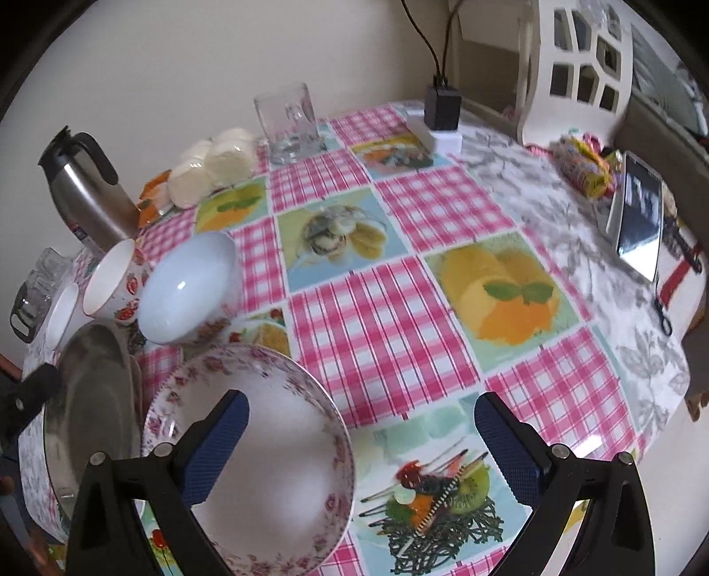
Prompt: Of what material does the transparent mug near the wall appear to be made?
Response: The transparent mug appears to be made of glass.

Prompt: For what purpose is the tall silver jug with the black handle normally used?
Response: Keeping and pouring hot drinks

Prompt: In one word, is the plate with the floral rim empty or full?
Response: Empty

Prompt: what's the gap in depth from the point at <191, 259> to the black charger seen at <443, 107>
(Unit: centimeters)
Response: 4.1 cm

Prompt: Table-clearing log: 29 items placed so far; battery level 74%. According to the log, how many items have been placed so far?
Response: 29 items

